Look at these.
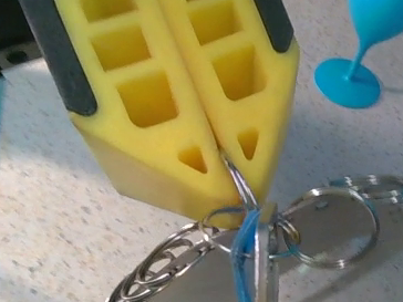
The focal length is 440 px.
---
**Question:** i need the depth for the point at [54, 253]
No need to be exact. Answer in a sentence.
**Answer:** From the look of it, the point at [54, 253] is 326 mm from the camera.

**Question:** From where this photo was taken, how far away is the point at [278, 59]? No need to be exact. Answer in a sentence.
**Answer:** From the lens, the point at [278, 59] is about 94 mm away.

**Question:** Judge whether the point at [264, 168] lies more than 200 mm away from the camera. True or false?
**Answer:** False

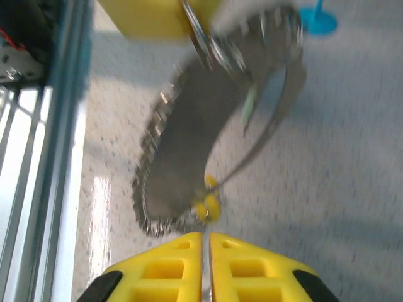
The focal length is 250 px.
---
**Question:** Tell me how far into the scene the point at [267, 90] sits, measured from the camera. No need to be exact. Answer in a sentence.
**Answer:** The point at [267, 90] is at a depth of 312 mm.

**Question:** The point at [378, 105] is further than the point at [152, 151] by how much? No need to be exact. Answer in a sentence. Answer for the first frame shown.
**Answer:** The depth of the point at [378, 105] minus the depth of the point at [152, 151] comes out to 355 mm.

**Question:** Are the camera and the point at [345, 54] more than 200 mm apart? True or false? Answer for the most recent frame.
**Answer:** True

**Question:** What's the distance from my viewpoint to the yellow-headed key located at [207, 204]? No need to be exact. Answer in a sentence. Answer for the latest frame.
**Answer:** The distance between the camera and the yellow-headed key located at [207, 204] comes out to 239 mm.

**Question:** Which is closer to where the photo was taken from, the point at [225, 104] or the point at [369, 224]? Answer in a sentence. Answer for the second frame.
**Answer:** Out of the point at [225, 104] and the point at [369, 224], closest to the camera is the point at [225, 104].

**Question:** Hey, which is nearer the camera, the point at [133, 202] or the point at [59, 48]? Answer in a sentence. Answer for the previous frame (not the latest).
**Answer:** Looking at the point at [133, 202] and the point at [59, 48], the camera sits closer to the point at [59, 48].

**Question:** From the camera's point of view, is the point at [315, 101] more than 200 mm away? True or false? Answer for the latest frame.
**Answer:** True

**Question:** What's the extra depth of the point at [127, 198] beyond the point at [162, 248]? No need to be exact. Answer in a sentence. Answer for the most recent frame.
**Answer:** The extra depth of the point at [127, 198] over the point at [162, 248] is 166 mm.

